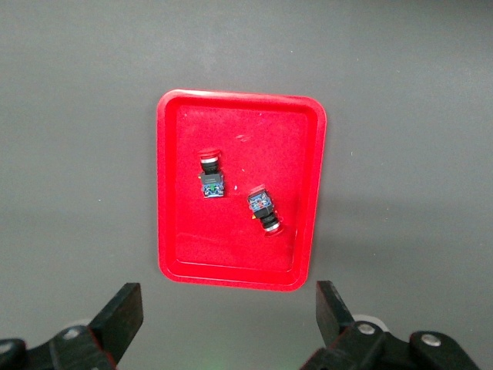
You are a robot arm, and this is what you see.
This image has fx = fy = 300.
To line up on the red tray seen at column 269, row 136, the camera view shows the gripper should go up.
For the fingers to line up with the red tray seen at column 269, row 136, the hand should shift 1.8 inches right.
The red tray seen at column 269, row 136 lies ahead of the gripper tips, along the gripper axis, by 13.5 inches.
